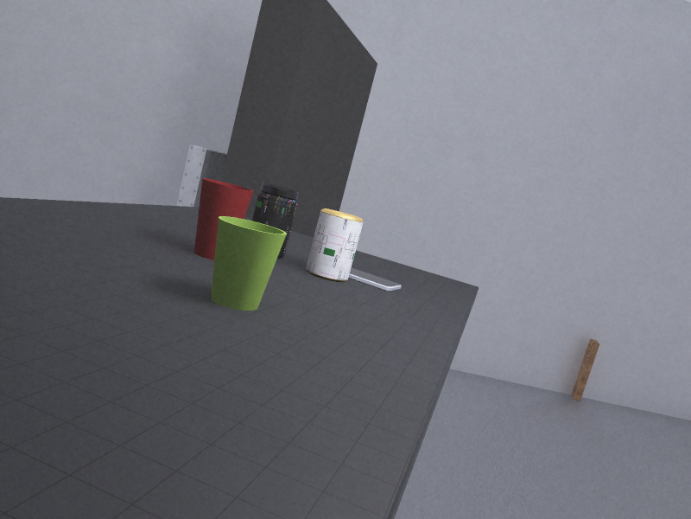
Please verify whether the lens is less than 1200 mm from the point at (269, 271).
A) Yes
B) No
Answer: A
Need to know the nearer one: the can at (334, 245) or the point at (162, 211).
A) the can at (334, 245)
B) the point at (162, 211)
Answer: A
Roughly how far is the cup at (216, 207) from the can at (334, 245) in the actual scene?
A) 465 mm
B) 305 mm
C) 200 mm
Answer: C
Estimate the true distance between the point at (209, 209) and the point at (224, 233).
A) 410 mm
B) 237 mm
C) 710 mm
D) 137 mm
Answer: B
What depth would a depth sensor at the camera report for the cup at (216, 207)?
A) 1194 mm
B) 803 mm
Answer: B
